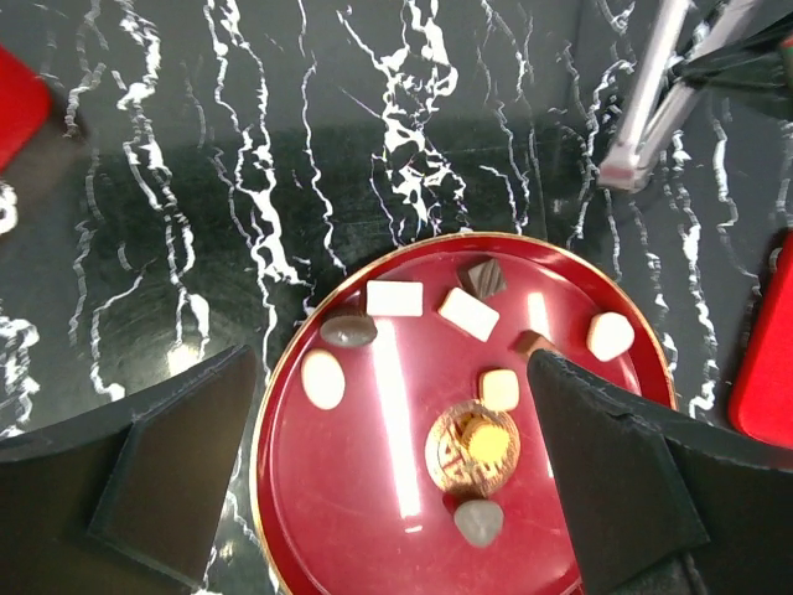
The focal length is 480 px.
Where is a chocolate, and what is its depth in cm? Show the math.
Position in the image: (483, 279)
Endpoints: (465, 288), (502, 273)
Apparent size = √((502 - 465)² + (288 - 273)²) = 40 px
Physical size ≈ 2.6 cm
Depth = focal length · physical size / apparent size = 480 · 2.6 / 40 = 31.2 cm
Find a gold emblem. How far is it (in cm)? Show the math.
Position in the image: (461, 476)
Endpoints: (454, 495), (488, 409)
Apparent size = √((488 - 454)² + (495 - 409)²) = 92 px
Physical size ≈ 6.6 cm
Depth = focal length · physical size / apparent size = 480 · 6.6 / 92 = 34.4 cm
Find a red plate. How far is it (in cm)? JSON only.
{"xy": [351, 508], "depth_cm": 32.6}
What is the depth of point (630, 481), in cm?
8.8
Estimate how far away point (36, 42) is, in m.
0.280
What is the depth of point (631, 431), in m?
0.088
